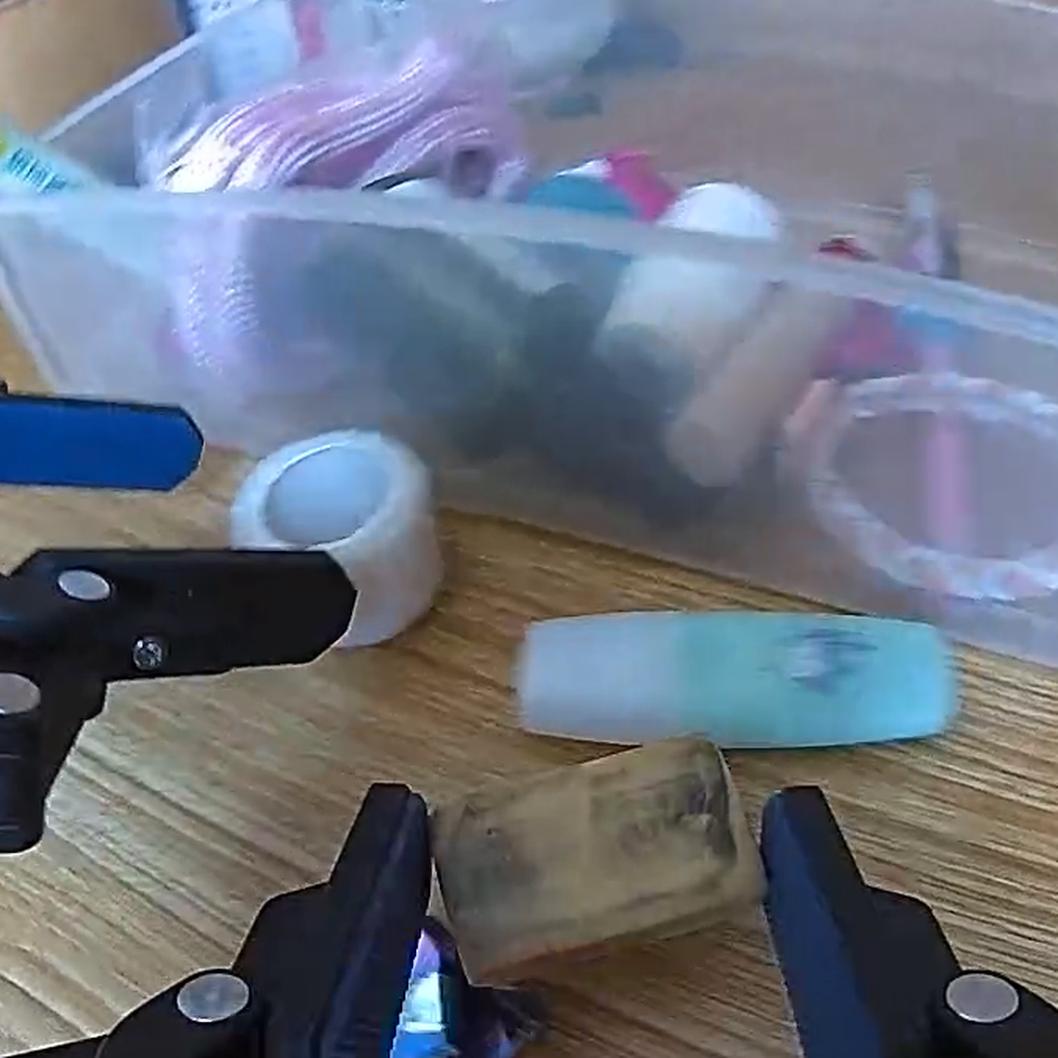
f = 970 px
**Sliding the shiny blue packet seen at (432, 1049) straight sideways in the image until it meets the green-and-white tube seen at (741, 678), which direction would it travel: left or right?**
right

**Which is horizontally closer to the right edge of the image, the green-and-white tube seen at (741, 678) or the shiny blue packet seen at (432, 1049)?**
the green-and-white tube

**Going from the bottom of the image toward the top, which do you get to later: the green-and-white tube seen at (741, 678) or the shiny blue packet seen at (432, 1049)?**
the green-and-white tube

